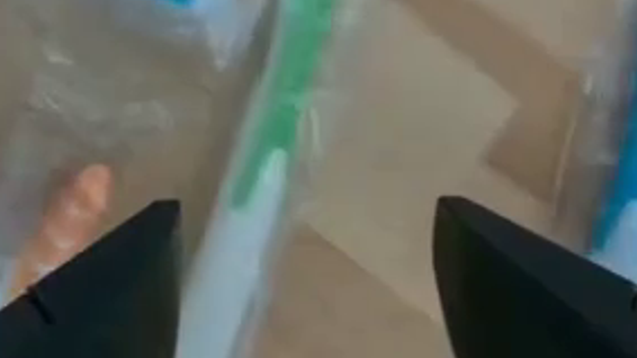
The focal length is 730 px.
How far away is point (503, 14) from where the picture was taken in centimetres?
14.1

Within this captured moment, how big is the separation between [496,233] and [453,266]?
0.034ft

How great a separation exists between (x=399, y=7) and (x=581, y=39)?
0.037 meters

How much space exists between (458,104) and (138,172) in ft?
0.202

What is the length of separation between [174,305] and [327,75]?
0.188 ft

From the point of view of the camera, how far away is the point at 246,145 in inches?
5.26

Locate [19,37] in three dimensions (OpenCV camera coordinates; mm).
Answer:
(-53, -25, 123)

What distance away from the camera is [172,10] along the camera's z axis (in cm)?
12.6

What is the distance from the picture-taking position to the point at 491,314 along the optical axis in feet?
0.302

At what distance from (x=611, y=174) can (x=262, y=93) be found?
71 millimetres

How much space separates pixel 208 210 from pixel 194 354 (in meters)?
0.027

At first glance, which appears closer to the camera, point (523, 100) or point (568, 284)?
point (568, 284)

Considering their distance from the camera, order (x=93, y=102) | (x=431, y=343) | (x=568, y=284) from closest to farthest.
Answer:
(x=568, y=284)
(x=93, y=102)
(x=431, y=343)

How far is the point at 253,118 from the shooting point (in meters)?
0.134

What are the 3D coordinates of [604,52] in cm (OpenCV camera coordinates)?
(5.5, -2.5, 14.5)

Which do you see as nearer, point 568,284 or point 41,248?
point 568,284

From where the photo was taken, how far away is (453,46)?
0.140 meters

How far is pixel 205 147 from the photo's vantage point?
13.4 centimetres

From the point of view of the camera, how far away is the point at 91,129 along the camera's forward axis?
12.9 cm

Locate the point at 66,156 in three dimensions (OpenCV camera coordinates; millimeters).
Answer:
(-46, -4, 129)

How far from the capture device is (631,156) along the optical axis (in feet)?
0.478

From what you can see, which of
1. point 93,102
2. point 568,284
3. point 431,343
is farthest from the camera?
point 431,343
